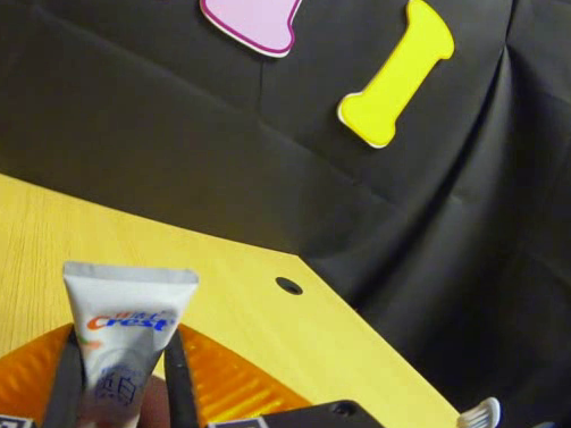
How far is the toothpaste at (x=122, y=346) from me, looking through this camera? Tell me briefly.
11.1 cm or so.
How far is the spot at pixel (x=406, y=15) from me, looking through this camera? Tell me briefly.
52.7 cm or so.
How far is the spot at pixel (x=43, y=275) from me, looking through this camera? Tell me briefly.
28.0 cm or so.
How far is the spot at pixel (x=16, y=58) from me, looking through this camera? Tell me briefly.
29.0 cm or so.
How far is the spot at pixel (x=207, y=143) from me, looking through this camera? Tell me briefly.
49.4 cm or so.
